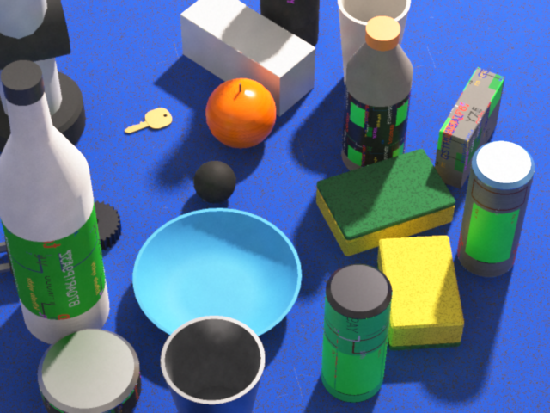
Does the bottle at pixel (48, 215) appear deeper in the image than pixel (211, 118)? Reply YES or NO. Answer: NO.
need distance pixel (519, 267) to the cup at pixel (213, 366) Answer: 0.30 meters.
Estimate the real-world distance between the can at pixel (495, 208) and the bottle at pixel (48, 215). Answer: 0.38 meters.
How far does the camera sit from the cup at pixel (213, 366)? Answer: 1.24 meters.
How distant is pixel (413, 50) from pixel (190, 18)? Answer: 0.23 meters.
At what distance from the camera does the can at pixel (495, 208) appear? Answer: 1.25 meters.
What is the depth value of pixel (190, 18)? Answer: 1.46 meters.
